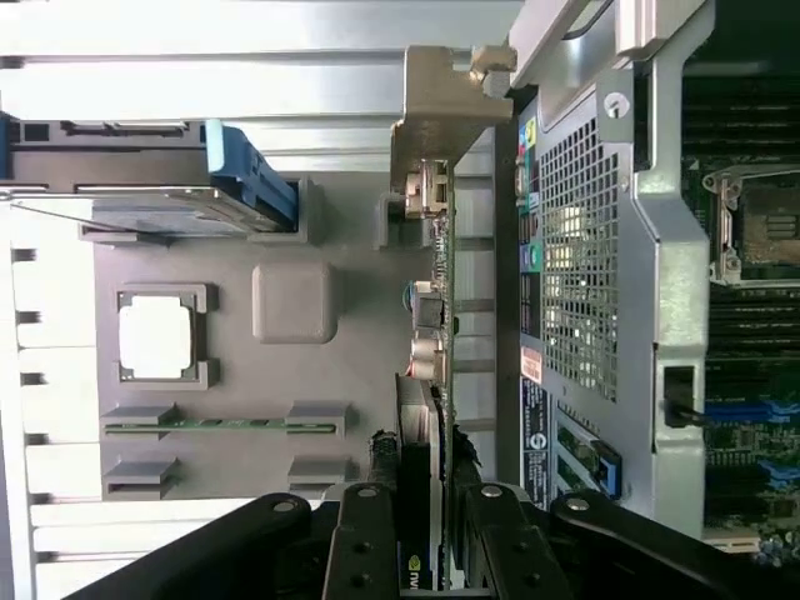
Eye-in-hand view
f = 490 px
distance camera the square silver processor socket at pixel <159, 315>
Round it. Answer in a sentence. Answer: The square silver processor socket at pixel <159, 315> appears at a camera distance of 29 centimeters.
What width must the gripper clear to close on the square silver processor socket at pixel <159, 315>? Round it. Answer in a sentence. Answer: The width of the square silver processor socket at pixel <159, 315> is 5 centimeters.
